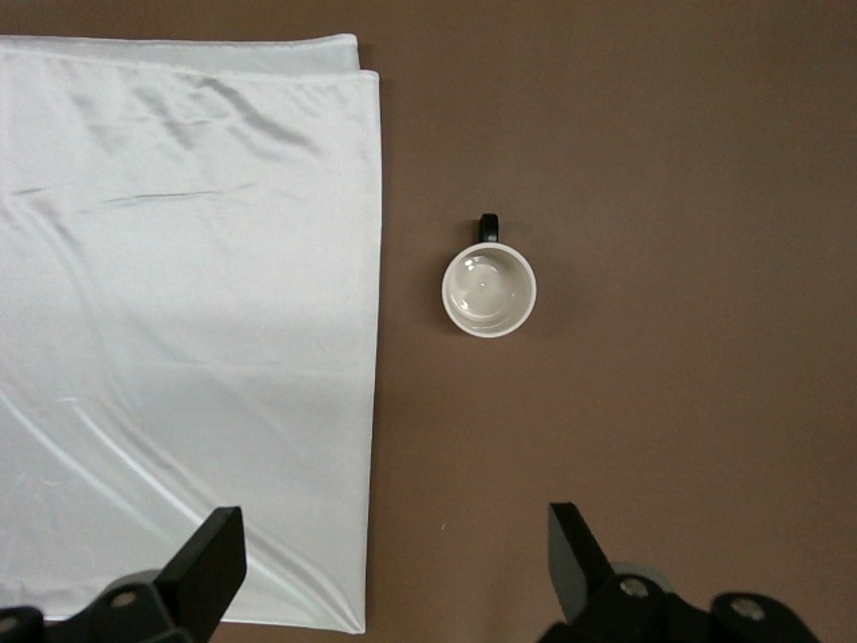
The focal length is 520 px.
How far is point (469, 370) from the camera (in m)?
0.62
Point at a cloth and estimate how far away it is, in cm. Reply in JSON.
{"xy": [188, 335], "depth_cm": 61.3}
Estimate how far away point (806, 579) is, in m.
0.64
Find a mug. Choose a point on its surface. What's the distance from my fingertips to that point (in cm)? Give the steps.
Where the fingertips would meet: at (397, 512), depth ~ 16.4 cm
Mug: at (489, 291), depth ~ 58.8 cm
Ahead = object depth - fingertip depth = 58.8 - 16.4 = 42.4 cm
Right of the fingertips ~ 7.6 cm
Down from the fingertips ~ -9.6 cm
Straight-line distance = sqrt(ahead**2 + right**2 + down**2) = sqrt(42.4**2 + 7.6**2 + (-9.6)**2) = 44.1 cm
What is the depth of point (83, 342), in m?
0.62
